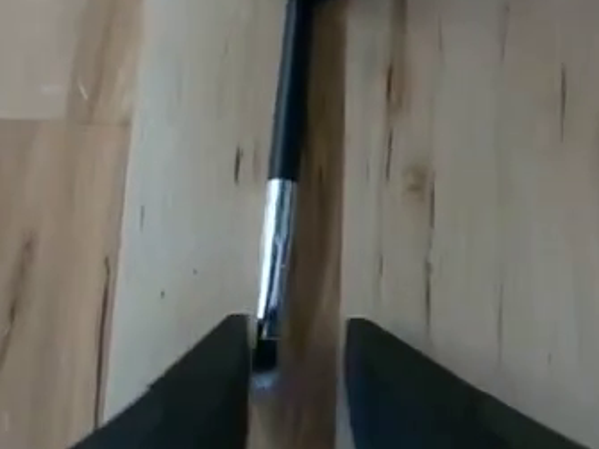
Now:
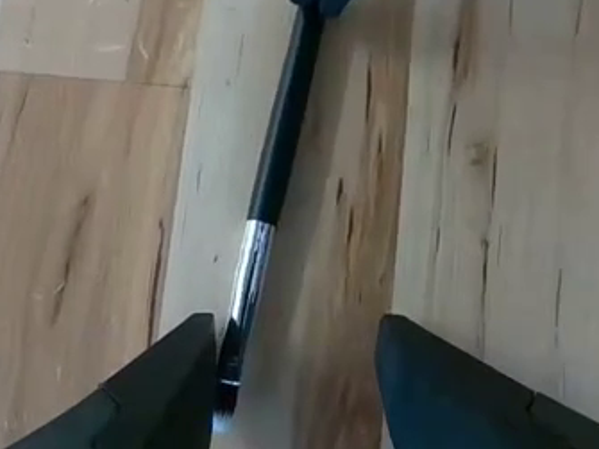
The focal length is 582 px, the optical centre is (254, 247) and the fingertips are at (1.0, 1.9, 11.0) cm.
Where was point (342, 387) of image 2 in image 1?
[293, 416]
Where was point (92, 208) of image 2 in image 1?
[35, 249]
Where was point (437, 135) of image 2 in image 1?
[375, 163]
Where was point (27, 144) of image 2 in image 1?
out of view
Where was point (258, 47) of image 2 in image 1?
[196, 83]
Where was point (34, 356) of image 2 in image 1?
out of view
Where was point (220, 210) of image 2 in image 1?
[165, 245]
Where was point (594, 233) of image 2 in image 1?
[529, 250]
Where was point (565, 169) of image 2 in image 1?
[498, 191]
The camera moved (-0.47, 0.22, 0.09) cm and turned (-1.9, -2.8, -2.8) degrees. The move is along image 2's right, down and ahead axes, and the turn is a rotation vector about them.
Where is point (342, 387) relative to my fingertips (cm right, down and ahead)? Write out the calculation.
In image 1: (293, 416)
Lens distortion: small
Corrected for the turn = (293, 416) rotated by (1.9, 2.8, 2.8) degrees = (313, 398)
Disparity in x = 313 - 342 = -29 px
Pixels from centre = 313 - 254 = 59 px
Depth = (focal length × move right - pixels from centre × move ahead) / disparity = (582 × (-0.47) - 59 × 0.09) / (-29) = (-273.54 - 5.31) / (-29) = -278.85 / (-29) = 9.6 cm
Right of the camera = (x - centre x) × depth / focal length = (342 - 254) × 9.6 / 582 = 1.5 cm
Down from the camera = (y - centre y) × depth / focal length = (387 - 247) × 9.6 / 582 = 2.3 cm
From the fingertips = (right, down, depth) - fingertips = (1.5, 2.3, 9.6) - (1.0, 1.9, 11.0) = (0.5, 0.4, -1.4) cm
Between the fingers? yes
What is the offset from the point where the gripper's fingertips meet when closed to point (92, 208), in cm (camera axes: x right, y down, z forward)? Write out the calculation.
In image 1: (35, 249)
Lens distortion: small
Corrected for the turn = (35, 249) rotated by (1.9, 2.8, 2.8) degrees = (67, 220)
Disparity in x = 67 - 92 = -25 px
Pixels from centre = 67 - 254 = -187 px
Depth = (focal length × move right - pixels from centre × move ahead) / disparity = (582 × (-0.47) - (-187) × 0.09) / (-25) = (-273.54 - (-16.83)) / (-25) = -256.71 / (-25) = 10.3 cm
Right of the camera = (x - centre x) × depth / focal length = (92 - 254) × 10.3 / 582 = -2.9 cm
Down from the camera = (y - centre y) × depth / focal length = (208 - 247) × 10.3 / 582 = -0.7 cm
From the fingertips = (right, down, depth) - fingertips = (-2.9, -0.7, 10.3) - (1.0, 1.9, 11.0) = (-3.9, -2.6, -0.7) cm
Between the fingers? no
